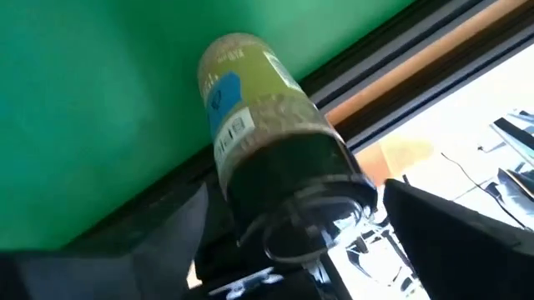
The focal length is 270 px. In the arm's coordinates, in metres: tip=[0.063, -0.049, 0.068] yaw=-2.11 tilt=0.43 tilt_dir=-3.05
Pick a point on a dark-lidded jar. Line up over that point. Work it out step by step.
Dark-lidded jar: at (267, 158)
Spot straight below the gripper: (252, 103)
Gap right in the image ≈ -0.014 m, after correcting for the viewing angle (in raw pixels, the point is right of the landing spot)
Gap up in the image ≈ 0.033 m, after correcting for the viewing angle (in raw pixels, the point is below the landing spot)
Image right, in the arm's axes = (cos(yaw), sin(yaw)) = (cos(-2.11), sin(-2.11)) = (-0.513, -0.858)
Image up, in the arm's axes = (-sin(yaw), cos(yaw)) = (0.858, -0.513)
Move = gap right × image right + gap up × image up = -0.014 × (-0.513, -0.858) + 0.033 × (0.858, -0.513) = (0.035, -0.005) m
Goal = tip + move = (0.063, -0.049) + (0.035, -0.005) = (0.098, -0.054) m
Length of the move = √(0.035² + (-0.005)²) = 0.035 m
Lined up before the move (within 0.02 m)? 0.035 ≥ 0.02, so no
